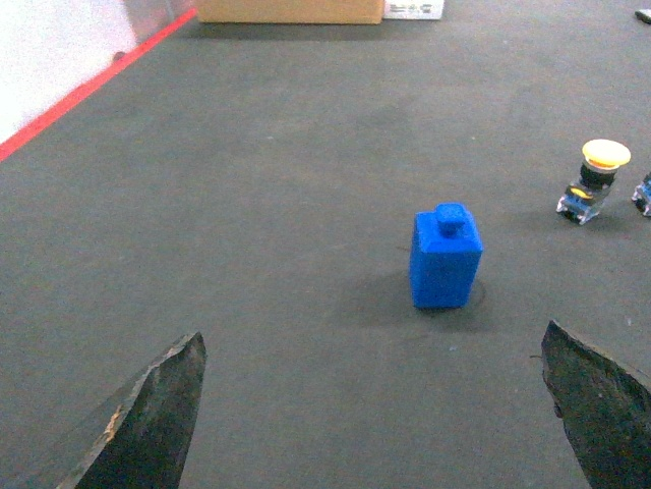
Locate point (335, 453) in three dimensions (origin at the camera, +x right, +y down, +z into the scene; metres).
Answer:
(0.000, 0.134, 0.276)

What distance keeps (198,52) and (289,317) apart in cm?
75.8

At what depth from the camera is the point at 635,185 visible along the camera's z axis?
1.539 feet

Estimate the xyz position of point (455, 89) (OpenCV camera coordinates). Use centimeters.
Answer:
(20.4, -28.2, 69.5)

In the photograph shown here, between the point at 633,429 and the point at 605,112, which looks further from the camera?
the point at 605,112

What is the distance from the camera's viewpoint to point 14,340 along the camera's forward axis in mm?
353

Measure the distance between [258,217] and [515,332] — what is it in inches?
11.16

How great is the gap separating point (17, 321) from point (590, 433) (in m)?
0.44

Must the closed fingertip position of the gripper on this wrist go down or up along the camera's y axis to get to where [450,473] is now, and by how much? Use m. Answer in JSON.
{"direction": "down", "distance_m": 0.119}

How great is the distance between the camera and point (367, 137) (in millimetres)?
584

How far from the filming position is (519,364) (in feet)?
1.04

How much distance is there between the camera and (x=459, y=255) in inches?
12.18

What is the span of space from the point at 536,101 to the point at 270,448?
643mm

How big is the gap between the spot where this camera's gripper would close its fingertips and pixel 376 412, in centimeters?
21.6

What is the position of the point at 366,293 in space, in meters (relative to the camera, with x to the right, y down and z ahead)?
(0.029, 0.035, 0.372)

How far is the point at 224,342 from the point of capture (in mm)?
341

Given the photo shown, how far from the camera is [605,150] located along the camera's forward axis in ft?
1.25

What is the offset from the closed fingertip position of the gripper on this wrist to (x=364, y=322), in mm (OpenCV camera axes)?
(17, 35, 250)

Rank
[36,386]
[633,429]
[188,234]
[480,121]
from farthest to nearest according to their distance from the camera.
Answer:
1. [480,121]
2. [188,234]
3. [36,386]
4. [633,429]

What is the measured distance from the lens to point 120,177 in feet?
1.75

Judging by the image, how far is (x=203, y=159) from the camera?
557 mm

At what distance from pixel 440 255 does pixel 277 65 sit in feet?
2.13

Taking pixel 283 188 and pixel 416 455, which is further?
pixel 283 188

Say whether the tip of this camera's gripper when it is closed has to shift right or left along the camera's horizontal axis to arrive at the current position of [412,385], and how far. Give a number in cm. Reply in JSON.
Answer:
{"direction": "right", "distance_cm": 4.9}

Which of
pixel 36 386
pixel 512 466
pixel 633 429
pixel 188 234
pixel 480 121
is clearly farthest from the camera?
pixel 480 121

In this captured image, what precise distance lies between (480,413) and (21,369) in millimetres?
360
